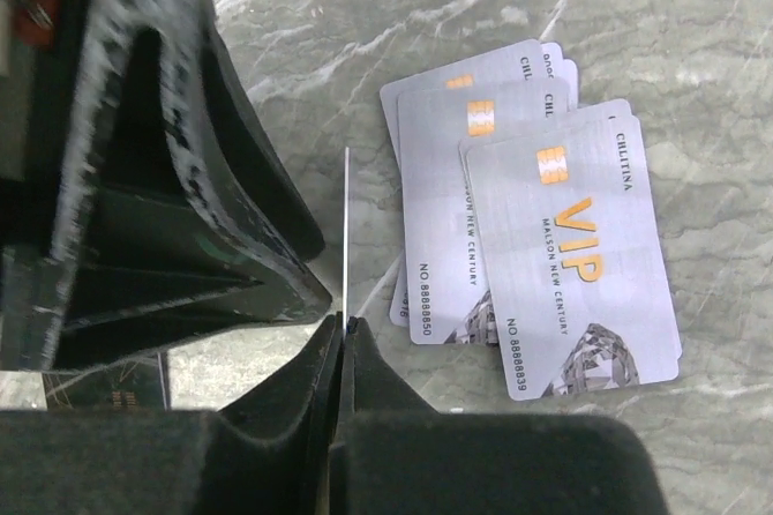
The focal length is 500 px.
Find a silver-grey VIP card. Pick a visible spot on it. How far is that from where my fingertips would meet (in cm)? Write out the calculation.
Where the fingertips would meet: pixel (345, 328), depth ≈ 14.9 cm
Silver-grey VIP card: pixel (561, 186), depth ≈ 16.1 cm
Ahead = object depth - fingertip depth = 16.1 - 14.9 = 1.2 cm
Right of the fingertips ≈ 6.9 cm
Down from the fingertips ≈ -4.4 cm
Distance = sqrt(ahead^2 + right^2 + down^2) = sqrt(1.2^2 + 6.9^2 + (-4.4)^2) = 8.3 cm
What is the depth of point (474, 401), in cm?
17.8
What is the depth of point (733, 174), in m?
0.159
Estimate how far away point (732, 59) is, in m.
0.156
